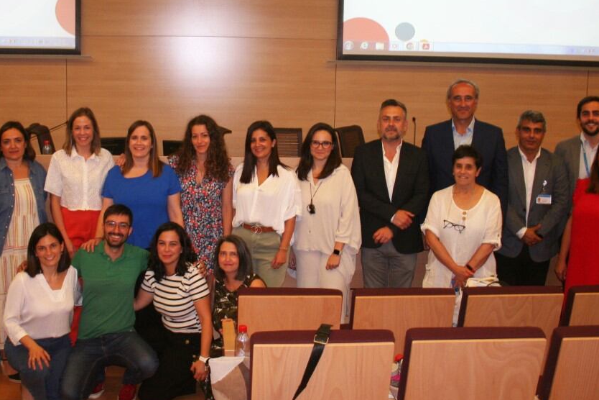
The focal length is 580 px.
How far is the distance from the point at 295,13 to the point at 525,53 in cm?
247

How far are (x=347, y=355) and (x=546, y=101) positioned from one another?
572cm

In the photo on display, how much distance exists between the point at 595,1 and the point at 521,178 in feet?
11.7

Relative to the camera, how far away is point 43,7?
5.56m

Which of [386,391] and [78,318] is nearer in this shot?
[386,391]

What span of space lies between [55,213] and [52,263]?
21.3 inches

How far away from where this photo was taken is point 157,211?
3.25 meters

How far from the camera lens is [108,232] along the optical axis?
9.65 feet

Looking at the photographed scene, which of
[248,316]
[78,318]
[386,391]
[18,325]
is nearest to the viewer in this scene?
[386,391]

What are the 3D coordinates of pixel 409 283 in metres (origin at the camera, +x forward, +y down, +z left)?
(3.60, 0.50, -0.65)

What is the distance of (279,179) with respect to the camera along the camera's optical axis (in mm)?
3277

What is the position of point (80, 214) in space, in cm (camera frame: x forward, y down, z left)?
(329, 8, 128)

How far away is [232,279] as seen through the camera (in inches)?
119

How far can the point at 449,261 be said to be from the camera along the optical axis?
3.18 meters

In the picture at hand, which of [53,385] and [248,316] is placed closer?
[248,316]

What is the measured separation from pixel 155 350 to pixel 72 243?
2.67ft

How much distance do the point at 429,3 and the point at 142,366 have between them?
468cm

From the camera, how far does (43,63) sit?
5792 mm

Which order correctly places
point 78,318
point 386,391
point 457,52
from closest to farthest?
1. point 386,391
2. point 78,318
3. point 457,52

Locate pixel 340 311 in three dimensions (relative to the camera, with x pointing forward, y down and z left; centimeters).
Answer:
(232, 43, -15)

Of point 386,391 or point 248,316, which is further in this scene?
point 248,316

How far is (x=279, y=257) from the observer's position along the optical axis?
330cm

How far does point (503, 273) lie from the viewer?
389 cm
